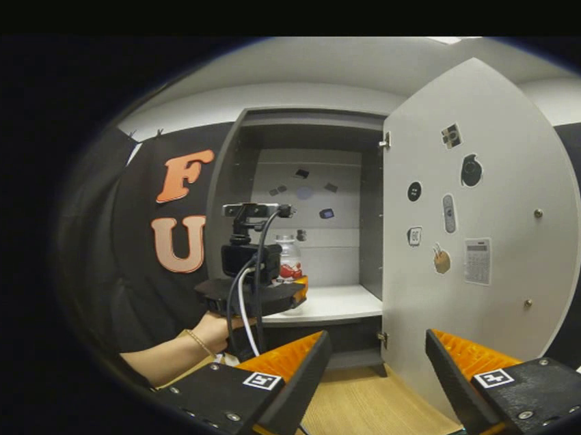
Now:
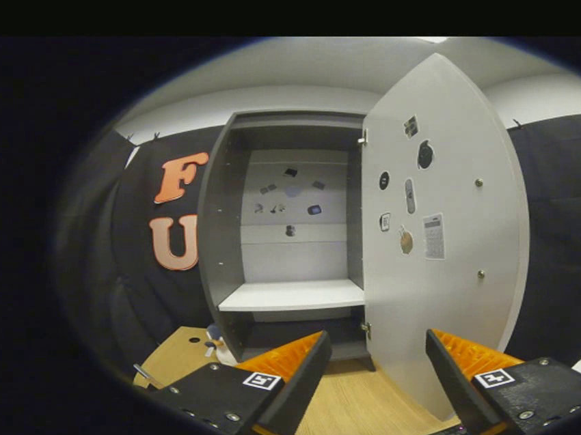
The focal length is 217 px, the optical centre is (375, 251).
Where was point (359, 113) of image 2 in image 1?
[376, 113]
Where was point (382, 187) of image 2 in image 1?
[411, 198]
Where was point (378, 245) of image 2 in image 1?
[404, 259]
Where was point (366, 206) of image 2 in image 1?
[389, 215]
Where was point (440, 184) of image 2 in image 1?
[489, 205]
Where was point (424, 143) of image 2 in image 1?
[470, 158]
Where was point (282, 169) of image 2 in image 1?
[293, 169]
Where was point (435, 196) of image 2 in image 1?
[482, 218]
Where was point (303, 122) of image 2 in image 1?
[318, 121]
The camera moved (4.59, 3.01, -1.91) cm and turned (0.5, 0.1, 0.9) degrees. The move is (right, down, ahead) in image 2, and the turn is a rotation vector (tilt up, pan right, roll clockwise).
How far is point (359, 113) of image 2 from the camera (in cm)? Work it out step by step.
Same point in image 1: (376, 113)
Lens distortion: too large to triangulate
Depth by eye ≈ 50.2 cm
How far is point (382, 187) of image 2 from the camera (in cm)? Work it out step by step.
Same point in image 1: (411, 198)
Lens distortion: too large to triangulate
Depth by eye ≈ 37.5 cm
